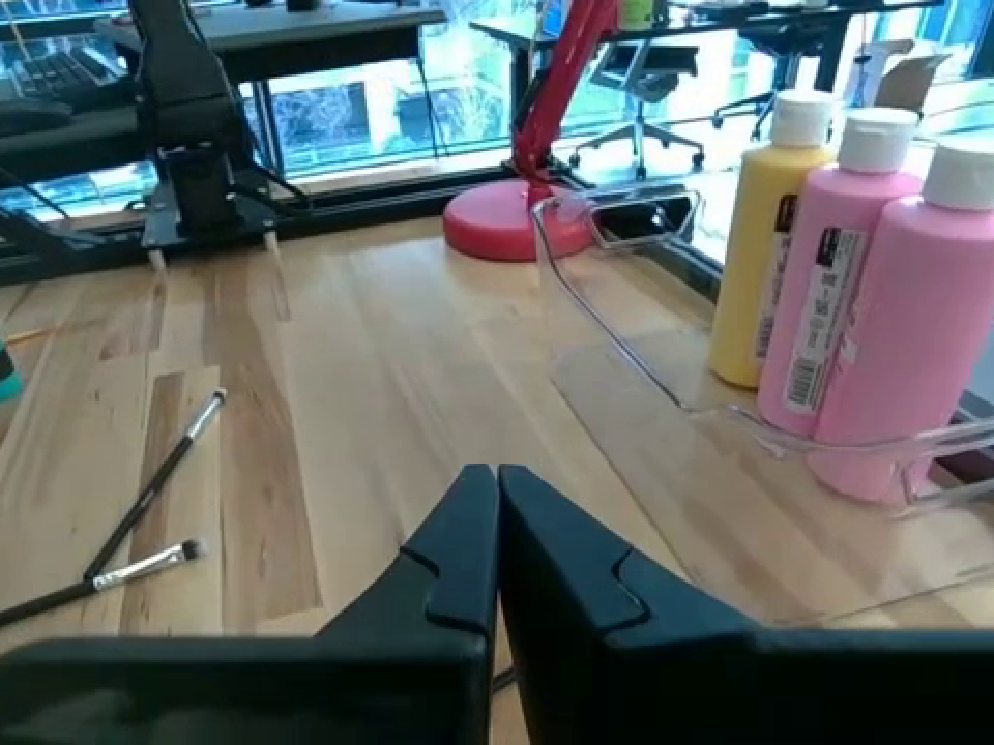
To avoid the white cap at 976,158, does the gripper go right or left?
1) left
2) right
1
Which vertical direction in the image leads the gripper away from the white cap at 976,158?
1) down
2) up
1
